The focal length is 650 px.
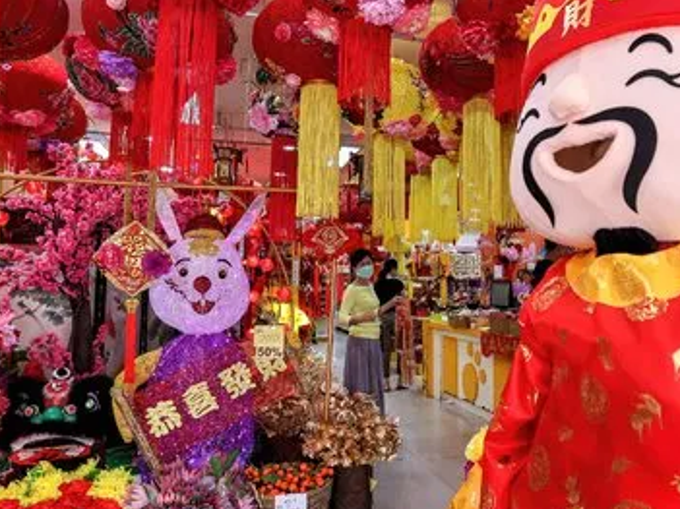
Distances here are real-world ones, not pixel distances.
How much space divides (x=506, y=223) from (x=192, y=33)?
156 centimetres

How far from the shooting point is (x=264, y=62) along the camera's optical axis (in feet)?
10.5

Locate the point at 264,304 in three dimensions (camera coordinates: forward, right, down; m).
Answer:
(4.06, -0.44, 0.31)

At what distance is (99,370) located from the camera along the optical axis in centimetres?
499

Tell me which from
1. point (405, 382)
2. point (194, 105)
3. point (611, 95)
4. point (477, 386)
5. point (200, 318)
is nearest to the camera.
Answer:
point (611, 95)

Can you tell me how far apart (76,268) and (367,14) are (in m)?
3.22

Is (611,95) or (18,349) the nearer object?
(611,95)

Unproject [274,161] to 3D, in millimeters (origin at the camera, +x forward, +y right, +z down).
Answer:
(4364, -415, -616)

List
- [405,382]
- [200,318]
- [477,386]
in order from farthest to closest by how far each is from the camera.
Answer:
[405,382] > [477,386] > [200,318]

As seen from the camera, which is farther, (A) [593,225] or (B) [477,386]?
(B) [477,386]

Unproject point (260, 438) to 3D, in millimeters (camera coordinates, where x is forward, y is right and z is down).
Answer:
(3660, -421, 1017)

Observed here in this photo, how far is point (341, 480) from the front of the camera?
3.19 metres

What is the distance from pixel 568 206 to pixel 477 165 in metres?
1.95

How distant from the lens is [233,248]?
325 centimetres

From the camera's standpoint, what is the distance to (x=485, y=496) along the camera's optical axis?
1247 mm

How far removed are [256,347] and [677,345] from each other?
94.3 inches

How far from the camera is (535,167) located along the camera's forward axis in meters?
1.08

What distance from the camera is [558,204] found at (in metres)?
1.07

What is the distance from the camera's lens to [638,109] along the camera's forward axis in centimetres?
93

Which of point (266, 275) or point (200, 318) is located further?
point (266, 275)

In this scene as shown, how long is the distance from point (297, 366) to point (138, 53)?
1.80 m

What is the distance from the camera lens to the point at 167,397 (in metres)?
3.18

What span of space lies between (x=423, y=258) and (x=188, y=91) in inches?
393
